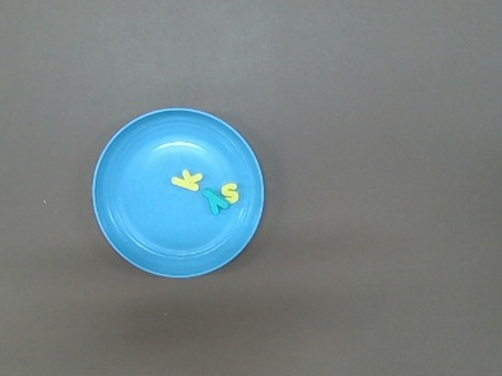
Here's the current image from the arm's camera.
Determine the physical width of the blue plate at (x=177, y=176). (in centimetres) 19.6
